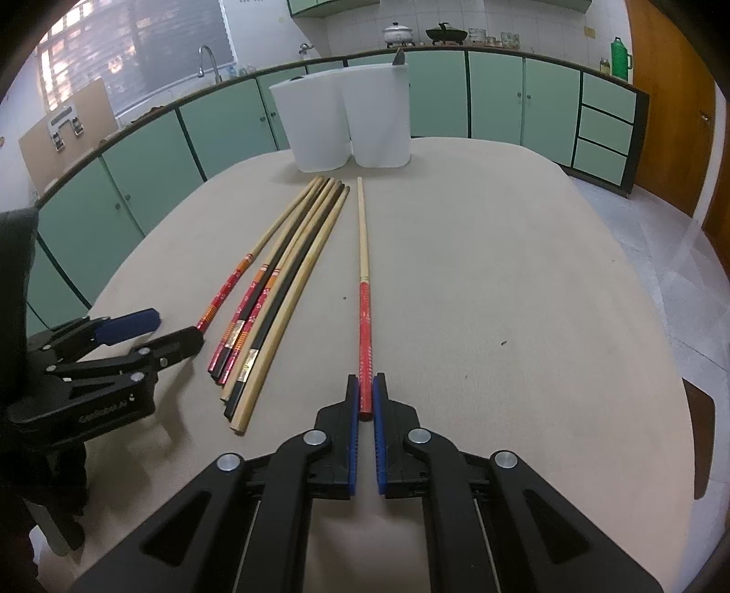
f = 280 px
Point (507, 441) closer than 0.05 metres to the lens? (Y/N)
N
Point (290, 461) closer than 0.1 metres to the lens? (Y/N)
Y
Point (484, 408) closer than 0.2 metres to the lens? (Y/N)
Y
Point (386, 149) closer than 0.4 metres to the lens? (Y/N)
Y
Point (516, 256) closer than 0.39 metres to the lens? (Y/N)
Y
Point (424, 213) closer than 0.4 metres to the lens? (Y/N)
Y
